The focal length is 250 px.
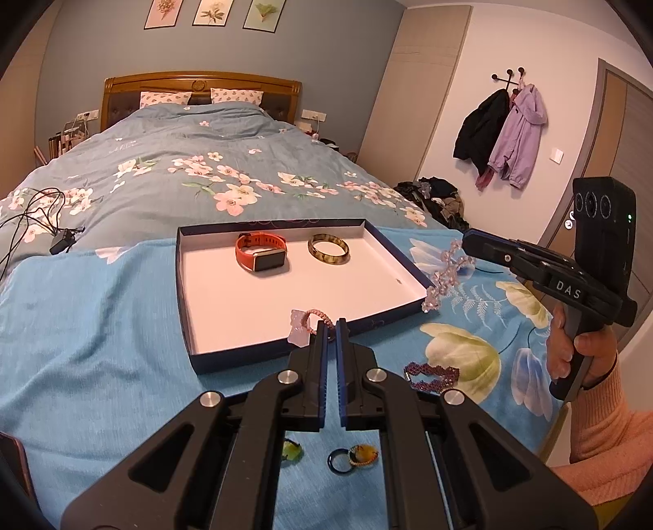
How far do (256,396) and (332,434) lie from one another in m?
0.137

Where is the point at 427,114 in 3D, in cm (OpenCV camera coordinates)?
(84.8, -127.5, 177.2)

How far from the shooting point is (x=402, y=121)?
2.032 m

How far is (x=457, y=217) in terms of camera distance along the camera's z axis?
1611 millimetres

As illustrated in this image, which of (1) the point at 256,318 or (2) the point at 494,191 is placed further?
(2) the point at 494,191

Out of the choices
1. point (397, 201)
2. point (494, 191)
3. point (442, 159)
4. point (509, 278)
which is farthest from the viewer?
point (442, 159)

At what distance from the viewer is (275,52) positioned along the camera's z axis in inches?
62.53

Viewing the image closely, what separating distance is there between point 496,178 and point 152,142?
77.08 inches

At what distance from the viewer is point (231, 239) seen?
317 mm

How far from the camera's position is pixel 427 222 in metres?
0.858

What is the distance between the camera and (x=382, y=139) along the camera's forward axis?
7.537 feet

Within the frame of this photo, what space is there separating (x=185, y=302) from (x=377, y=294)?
22.9 cm

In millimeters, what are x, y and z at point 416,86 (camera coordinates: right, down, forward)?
(801, -1620, 1791)

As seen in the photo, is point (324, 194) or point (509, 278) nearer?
point (509, 278)

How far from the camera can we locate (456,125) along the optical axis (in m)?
1.563

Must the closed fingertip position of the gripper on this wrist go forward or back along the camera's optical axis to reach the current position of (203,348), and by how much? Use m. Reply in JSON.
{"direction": "forward", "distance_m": 0.064}

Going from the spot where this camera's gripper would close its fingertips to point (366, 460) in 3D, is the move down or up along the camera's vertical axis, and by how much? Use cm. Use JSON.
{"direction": "down", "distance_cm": 11.3}

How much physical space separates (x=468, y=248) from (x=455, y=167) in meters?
1.857

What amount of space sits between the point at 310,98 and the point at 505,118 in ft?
5.645

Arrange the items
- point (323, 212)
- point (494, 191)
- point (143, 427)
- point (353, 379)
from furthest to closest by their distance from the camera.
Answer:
point (494, 191) → point (323, 212) → point (143, 427) → point (353, 379)

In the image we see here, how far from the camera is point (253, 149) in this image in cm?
106.4

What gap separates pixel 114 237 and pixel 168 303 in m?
0.277

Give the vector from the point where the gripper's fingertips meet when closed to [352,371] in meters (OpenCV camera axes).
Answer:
(0.008, 0.003, -0.049)

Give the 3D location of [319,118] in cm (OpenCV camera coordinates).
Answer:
(-9.5, -143.5, 220.7)

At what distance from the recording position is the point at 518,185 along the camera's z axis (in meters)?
1.189

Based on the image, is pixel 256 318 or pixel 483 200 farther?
pixel 483 200

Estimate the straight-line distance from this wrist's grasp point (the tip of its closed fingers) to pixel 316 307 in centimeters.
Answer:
14.5
